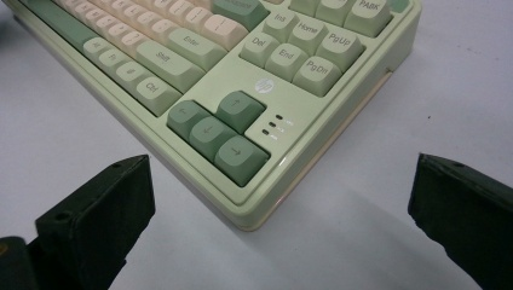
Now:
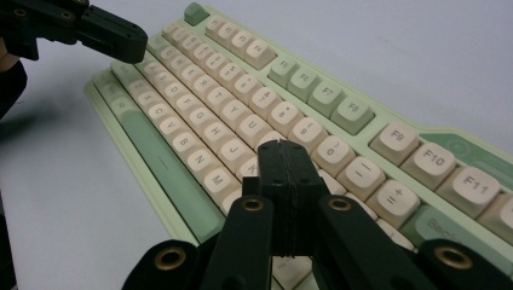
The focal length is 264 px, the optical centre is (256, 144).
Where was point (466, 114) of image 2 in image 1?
out of view
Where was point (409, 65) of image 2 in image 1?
out of view
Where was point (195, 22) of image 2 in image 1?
out of view
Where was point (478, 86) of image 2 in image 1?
out of view
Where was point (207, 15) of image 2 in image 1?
out of view
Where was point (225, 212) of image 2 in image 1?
[98, 29]
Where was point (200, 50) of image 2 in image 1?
out of view
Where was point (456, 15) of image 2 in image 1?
out of view
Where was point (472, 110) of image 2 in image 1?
out of view
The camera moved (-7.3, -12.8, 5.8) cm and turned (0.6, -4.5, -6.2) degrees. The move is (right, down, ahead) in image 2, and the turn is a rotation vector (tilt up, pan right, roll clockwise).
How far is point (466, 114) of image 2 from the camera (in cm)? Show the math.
In image 1: out of view, so can't triangulate
Depth by eye ~ 17.6 cm
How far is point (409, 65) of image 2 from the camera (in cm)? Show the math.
In image 1: out of view, so can't triangulate
Depth by eye ~ 20.9 cm
